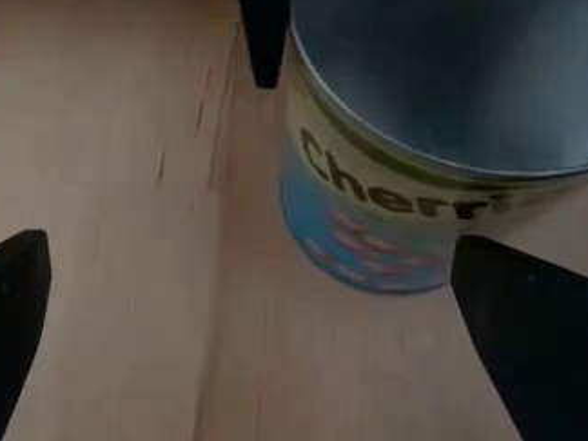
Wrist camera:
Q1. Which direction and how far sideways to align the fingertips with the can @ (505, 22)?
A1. right: 0.038 m

